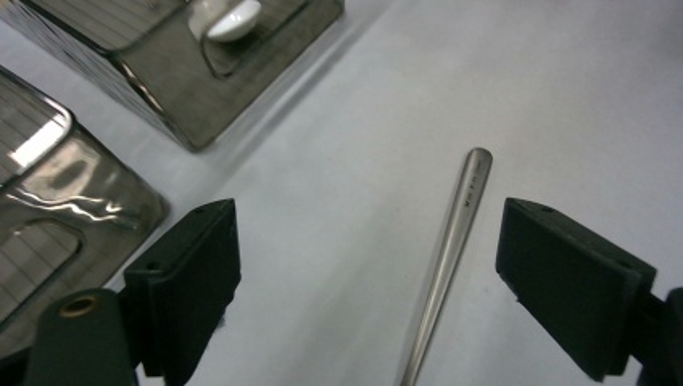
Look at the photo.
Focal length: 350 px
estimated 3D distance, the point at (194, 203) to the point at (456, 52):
18.6 cm
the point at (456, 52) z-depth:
22.5 cm
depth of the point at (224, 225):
8.8 cm
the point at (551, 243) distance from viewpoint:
8.0 cm
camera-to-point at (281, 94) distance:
22.0 cm
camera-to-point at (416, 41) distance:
23.2 cm
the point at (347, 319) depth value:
15.9 cm
